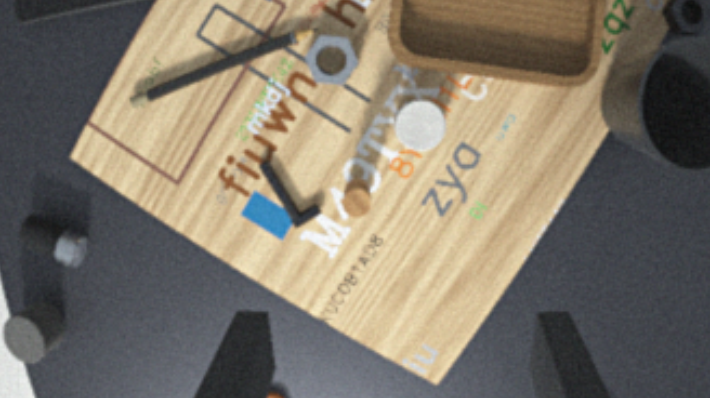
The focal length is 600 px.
the cup horizontal offset from tool tip = Right 208 mm
fingertip line-up move for the nut at (319, 48) = Left 56 mm; up 40 mm
forward end effector travel left to the nut at (319, 48) = 266 mm
Vertical direction from the gripper's centerline to the tray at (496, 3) in wrist view = Up
